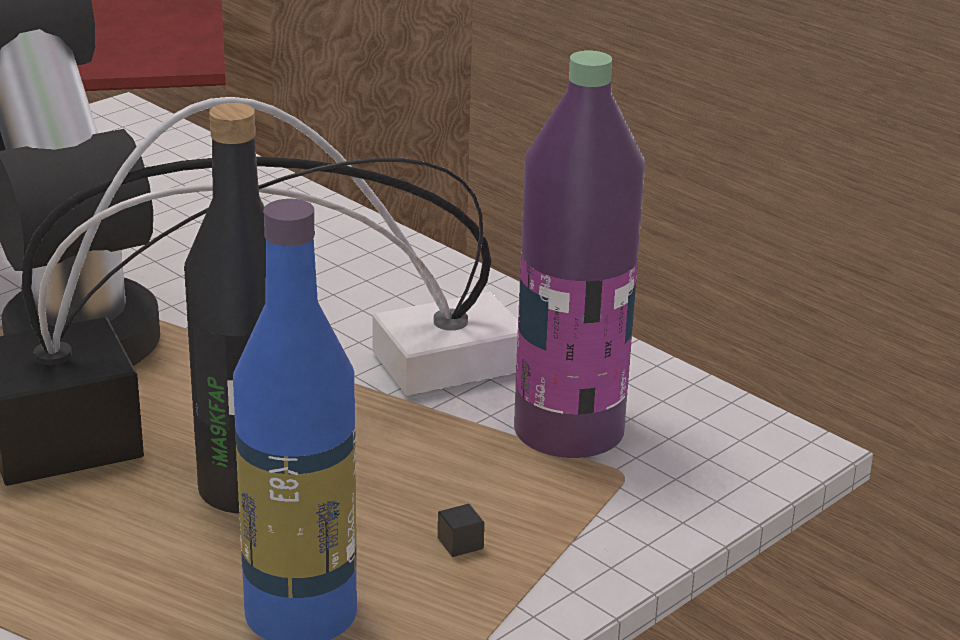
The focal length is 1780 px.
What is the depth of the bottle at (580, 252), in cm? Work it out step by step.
True span ≈ 31.7 cm
Opposite edges: (572, 457), (589, 51)
Span in the image = sqrt((589 - 572)^2 + (457 - 51)^2) = 406 px
Distance = focal length * true span / span in the image = 1780 * 31.7 / 406 = 139.0 cm
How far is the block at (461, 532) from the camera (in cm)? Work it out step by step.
True span ≈ 3.4 cm
Opposite edges: (455, 507), (466, 553)
Span in the image = sqrt((466 - 455)^2 + (553 - 507)^2) = 47 px
Distance = focal length * true span / span in the image = 1780 * 3.4 / 47 = 128.8 cm
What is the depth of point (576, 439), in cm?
136.9
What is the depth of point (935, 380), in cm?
313.5
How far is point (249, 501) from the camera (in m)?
1.13
